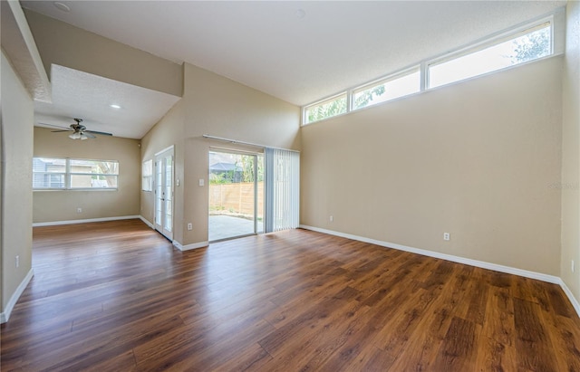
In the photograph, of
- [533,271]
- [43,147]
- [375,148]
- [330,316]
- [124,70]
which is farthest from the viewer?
[43,147]

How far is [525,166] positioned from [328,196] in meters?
3.37

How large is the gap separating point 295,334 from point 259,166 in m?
3.95

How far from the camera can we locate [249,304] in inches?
86.4

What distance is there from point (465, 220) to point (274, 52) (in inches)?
164

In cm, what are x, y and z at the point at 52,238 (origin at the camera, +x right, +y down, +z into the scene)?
(-518, 115, 462)

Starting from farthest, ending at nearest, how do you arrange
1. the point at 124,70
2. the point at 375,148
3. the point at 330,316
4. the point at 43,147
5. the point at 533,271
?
the point at 43,147 → the point at 375,148 → the point at 124,70 → the point at 533,271 → the point at 330,316

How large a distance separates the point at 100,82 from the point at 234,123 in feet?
7.26

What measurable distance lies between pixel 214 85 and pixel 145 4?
168 cm

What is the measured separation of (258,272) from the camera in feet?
9.72

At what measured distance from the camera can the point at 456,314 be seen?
6.74 ft

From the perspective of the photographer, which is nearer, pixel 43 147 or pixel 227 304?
pixel 227 304

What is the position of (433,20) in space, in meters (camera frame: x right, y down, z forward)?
(1.94, -2.24, 2.87)

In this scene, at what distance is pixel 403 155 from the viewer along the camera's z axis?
405cm

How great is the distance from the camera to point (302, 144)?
6.01m

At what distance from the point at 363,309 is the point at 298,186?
13.3ft

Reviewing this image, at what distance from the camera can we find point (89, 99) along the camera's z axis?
13.0 ft

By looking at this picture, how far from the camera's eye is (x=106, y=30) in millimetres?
3088

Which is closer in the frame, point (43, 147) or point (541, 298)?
point (541, 298)

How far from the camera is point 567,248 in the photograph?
8.14 feet

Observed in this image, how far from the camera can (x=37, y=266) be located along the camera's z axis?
3.11 meters

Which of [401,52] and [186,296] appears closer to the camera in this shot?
[186,296]

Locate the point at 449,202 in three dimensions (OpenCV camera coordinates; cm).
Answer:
(266, 27, 353)
